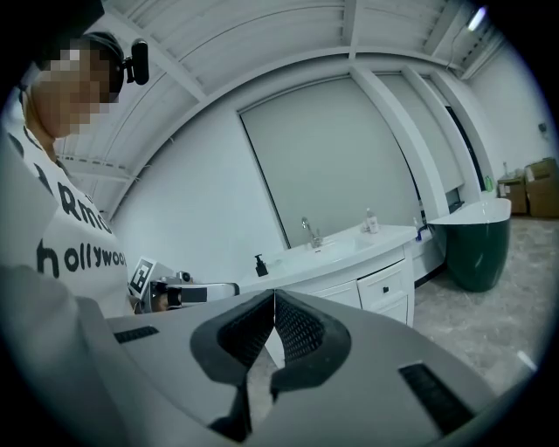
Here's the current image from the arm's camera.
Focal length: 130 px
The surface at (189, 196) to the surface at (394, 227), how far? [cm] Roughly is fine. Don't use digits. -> one hundred ninety-two centimetres
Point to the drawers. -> (386, 293)
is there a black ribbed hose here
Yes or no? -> no
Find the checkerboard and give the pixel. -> not visible
